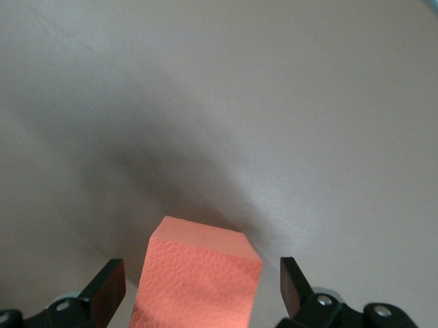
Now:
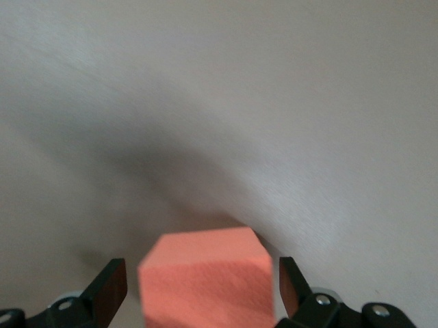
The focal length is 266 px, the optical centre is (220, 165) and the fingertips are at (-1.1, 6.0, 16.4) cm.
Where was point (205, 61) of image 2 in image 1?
[212, 64]
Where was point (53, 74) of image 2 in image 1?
[72, 53]
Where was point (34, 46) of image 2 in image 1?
[58, 24]
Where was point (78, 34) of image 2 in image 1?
[100, 20]
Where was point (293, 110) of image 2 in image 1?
[285, 120]
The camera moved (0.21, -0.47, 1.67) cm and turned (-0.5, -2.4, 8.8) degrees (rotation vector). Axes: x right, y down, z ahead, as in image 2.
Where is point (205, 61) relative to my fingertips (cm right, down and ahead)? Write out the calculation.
In image 1: (212, 64)
Lens distortion: small
Corrected for the turn = (212, 64) rotated by (0.5, 2.4, -8.8) degrees = (208, 63)
Disparity in x = 208 − 205 = 3 px, too small to triangulate
Estimated depth ≈ 17.9 cm
Right of the camera = (x − centre x) × depth / focal length = (205 − 220) × 17.9 / 266 = -1.0 cm
Down from the camera = (y − centre y) × depth / focal length = (61 − 165) × 17.9 / 266 = -7.0 cm
Offset = (right, down, depth) − fingertips = (-1.0, -7.0, 17.9) − (-1.1, 6.0, 16.4) = (0.1, -13.0, 1.5) cm
Between the fingers? no
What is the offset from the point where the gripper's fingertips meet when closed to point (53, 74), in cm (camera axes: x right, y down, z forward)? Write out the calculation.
In image 1: (72, 53)
Lens distortion: small
Corrected for the turn = (72, 53) rotated by (0.5, 2.4, -8.8) degrees = (71, 76)
Disparity in x = 71 − 53 = 18 px
Pixels from centre = 71 − 220 = -149 px
Depth = (focal length × move right − pixels from centre × move ahead) / disparity = (266 × 0.21 − (-149) × 1.67) / 18 = (55.86 − (-248.83)) / 18 = 304.69 / 18 = 16.9 cm
Right of the camera = (x − centre x) × depth / focal length = (53 − 220) × 16.9 / 266 = -10.6 cm
Down from the camera = (y − centre y) × depth / focal length = (74 − 165) × 16.9 / 266 = -5.8 cm
Offset = (right, down, depth) − fingertips = (-10.6, -5.8, 16.9) − (-1.1, 6.0, 16.4) = (-9.5, -11.8, 0.5) cm
Between the fingers? no
